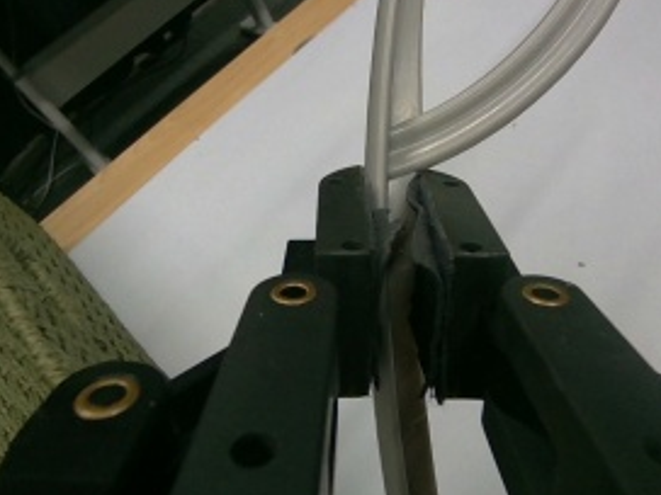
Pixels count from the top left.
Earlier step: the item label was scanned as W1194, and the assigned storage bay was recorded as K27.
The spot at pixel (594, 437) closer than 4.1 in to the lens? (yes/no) Yes
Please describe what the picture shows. The picture shows a dark gripper holding a pale grey, partly curved object above a white surface with a wooden edge, with a woven green item at the left.
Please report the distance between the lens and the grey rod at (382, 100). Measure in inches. 3.8 in
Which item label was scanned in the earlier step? The scanned item label was W1194.
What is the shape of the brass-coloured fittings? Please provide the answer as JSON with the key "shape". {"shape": "round"}
